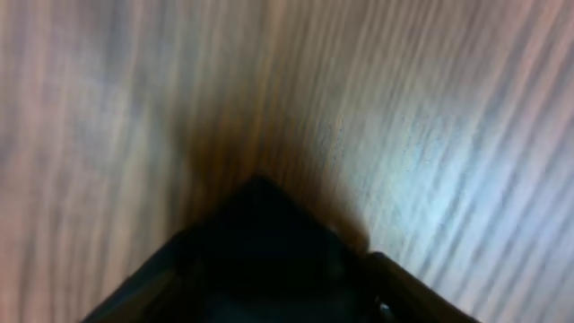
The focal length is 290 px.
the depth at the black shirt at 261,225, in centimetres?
8.8 cm
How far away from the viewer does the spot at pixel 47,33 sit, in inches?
3.0 in
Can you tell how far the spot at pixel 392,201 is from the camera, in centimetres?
9.4 cm
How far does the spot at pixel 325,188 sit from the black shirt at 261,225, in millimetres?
23 mm
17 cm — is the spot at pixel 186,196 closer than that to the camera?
yes
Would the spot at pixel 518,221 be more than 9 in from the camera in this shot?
no
